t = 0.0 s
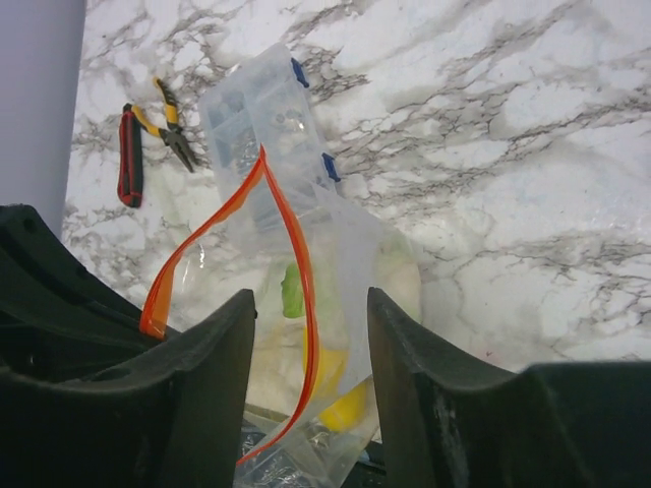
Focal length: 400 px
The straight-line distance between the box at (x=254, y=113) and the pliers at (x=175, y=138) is 6.2 inches.
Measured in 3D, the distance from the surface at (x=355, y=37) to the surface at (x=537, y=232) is 11.3 inches.
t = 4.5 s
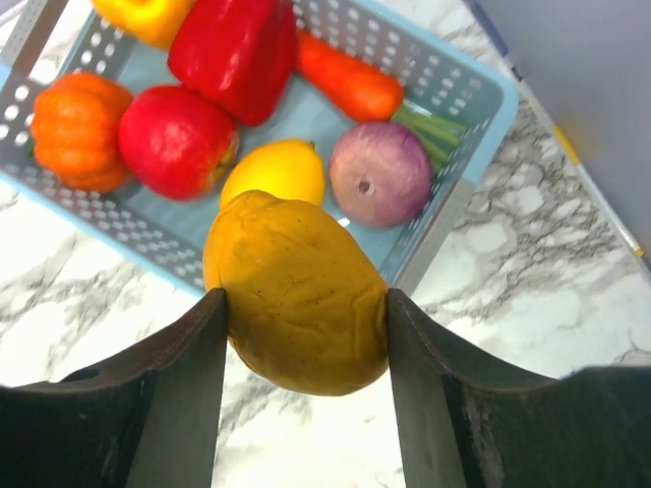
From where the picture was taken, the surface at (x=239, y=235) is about 5.7 inches away.
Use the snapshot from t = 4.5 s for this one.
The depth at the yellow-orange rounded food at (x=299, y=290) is 5.2 inches.
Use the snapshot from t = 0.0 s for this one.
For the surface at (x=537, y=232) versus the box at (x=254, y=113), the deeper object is the box at (x=254, y=113).
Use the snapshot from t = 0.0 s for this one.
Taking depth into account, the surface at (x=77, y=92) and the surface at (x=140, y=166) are 11.9 inches apart.
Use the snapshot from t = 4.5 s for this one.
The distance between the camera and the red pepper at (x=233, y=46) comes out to 9.9 inches.
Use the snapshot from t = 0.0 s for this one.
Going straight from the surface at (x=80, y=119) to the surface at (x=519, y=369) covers 29.6 inches.
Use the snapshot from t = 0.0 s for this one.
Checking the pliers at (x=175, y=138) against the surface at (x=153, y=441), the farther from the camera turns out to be the pliers at (x=175, y=138).
